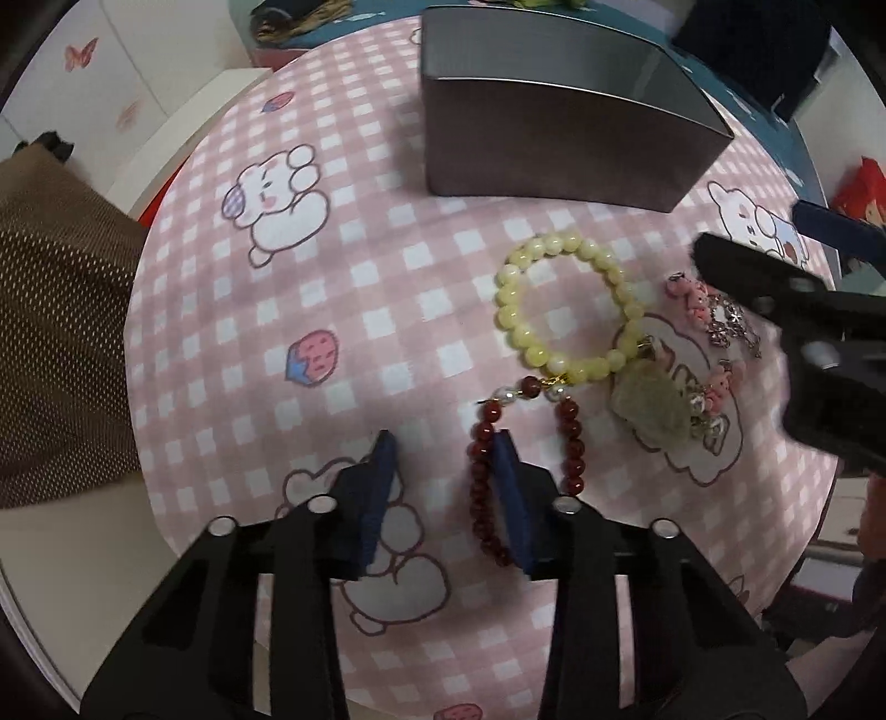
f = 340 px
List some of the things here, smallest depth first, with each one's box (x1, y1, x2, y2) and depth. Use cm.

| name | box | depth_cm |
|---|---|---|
| red bead bracelet | [467, 376, 586, 567] | 12.5 |
| yellow bead bracelet | [496, 231, 645, 385] | 13.0 |
| pink charm keychain | [664, 272, 761, 358] | 13.7 |

